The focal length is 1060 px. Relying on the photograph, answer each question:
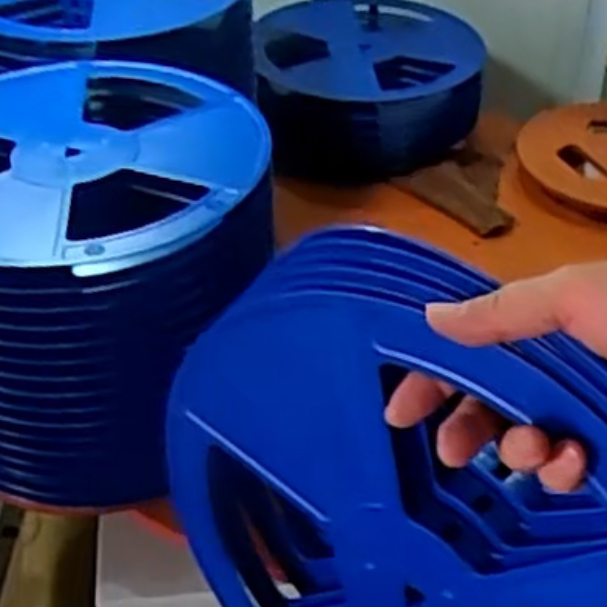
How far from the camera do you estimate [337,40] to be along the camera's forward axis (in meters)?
1.474

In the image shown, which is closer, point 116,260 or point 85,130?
point 116,260

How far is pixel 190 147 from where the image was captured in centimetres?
89.4

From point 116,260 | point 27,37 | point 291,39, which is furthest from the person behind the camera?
point 291,39

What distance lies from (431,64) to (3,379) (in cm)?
78.9

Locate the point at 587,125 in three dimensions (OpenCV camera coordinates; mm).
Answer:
(383, -239, 1425)

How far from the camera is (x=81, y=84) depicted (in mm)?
996

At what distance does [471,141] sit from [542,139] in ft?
0.311

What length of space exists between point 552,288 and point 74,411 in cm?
54.6

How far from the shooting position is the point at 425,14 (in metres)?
1.542

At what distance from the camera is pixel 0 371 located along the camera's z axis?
0.833 metres

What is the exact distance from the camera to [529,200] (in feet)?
4.389

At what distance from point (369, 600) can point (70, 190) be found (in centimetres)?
45.6

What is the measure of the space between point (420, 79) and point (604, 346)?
1.042 metres

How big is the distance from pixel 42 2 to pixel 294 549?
76.7 centimetres

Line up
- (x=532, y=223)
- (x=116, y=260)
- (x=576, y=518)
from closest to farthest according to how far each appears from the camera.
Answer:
1. (x=576, y=518)
2. (x=116, y=260)
3. (x=532, y=223)

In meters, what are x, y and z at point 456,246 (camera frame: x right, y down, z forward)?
(0.188, -0.070, 1.296)

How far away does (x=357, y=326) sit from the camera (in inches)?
17.54

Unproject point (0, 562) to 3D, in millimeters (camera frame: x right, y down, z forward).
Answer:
(-412, 354, 1438)

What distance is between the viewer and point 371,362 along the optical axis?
0.450 m

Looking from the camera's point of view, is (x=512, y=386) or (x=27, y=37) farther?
(x=27, y=37)

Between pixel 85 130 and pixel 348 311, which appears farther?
pixel 85 130

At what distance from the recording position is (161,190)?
2.865ft
